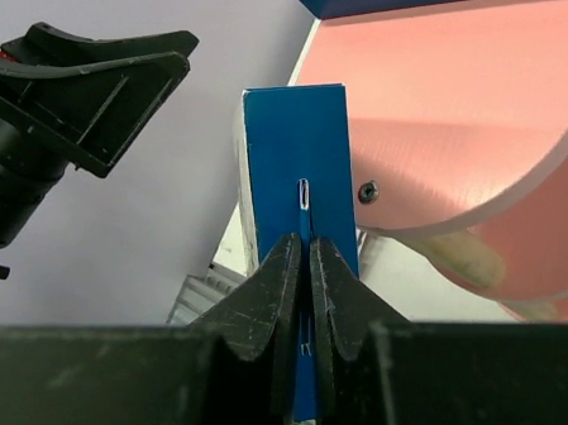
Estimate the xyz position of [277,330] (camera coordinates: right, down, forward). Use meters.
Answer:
(-0.001, 0.019, 0.083)

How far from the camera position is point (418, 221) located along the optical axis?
0.746ft

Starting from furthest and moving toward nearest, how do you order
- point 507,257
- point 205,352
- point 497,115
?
point 507,257 → point 497,115 → point 205,352

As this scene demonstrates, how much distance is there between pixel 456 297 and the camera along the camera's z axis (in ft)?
1.88

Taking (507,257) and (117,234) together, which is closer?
(507,257)

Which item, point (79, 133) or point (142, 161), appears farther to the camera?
point (142, 161)

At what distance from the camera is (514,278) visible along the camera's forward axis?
0.35 m

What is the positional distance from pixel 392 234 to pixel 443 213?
3.1 centimetres

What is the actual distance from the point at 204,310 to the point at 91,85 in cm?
60.4

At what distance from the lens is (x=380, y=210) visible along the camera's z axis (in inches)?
9.57

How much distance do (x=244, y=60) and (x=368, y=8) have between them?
625 mm

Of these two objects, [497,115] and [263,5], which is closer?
[497,115]

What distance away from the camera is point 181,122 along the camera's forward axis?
827mm

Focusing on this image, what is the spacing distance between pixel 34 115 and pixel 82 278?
536 millimetres

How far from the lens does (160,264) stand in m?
0.86

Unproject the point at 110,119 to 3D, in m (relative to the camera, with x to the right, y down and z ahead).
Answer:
(-0.103, -0.056, 0.298)

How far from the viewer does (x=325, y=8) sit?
30.8 cm

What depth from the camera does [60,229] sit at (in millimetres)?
732

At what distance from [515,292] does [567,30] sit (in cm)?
20.0

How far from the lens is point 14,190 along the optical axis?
1.127 ft

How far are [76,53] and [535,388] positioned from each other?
1.308 ft

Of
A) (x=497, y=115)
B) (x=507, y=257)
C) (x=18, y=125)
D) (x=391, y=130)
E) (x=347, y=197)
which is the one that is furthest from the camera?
(x=507, y=257)

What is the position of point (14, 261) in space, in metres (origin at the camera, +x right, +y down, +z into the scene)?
(-0.368, 0.066, 0.700)
